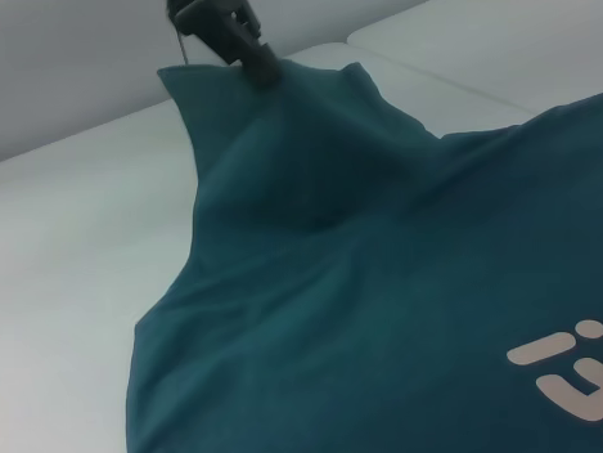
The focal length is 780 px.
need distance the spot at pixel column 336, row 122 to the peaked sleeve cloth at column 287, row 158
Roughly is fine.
4 cm
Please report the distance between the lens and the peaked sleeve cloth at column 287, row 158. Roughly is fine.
52 cm
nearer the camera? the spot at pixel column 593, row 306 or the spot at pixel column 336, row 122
the spot at pixel column 593, row 306
